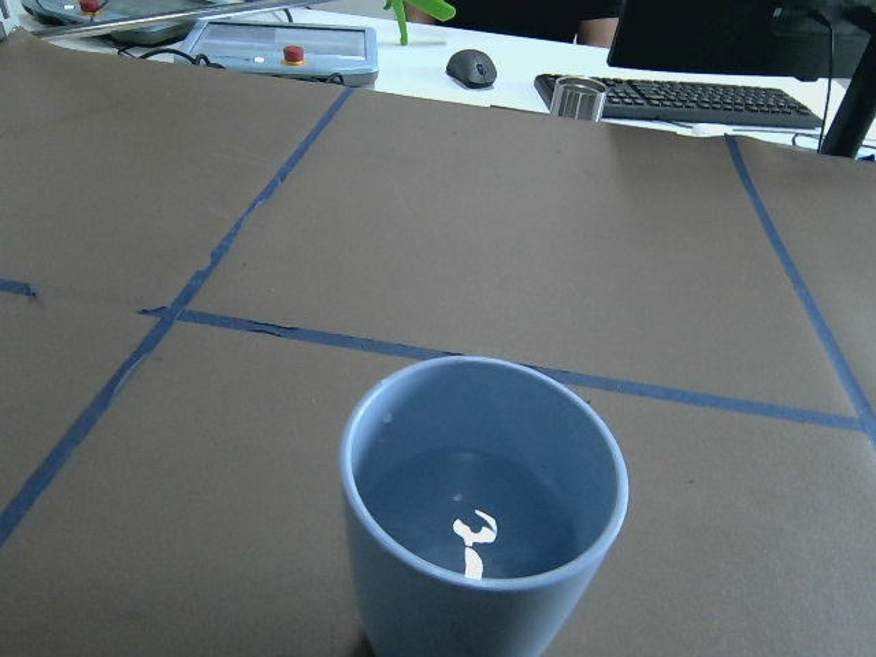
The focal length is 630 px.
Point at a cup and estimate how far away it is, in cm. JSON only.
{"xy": [485, 475], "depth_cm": 22.3}
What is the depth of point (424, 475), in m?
0.222
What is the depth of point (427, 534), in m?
0.230
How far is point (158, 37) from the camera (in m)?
1.011
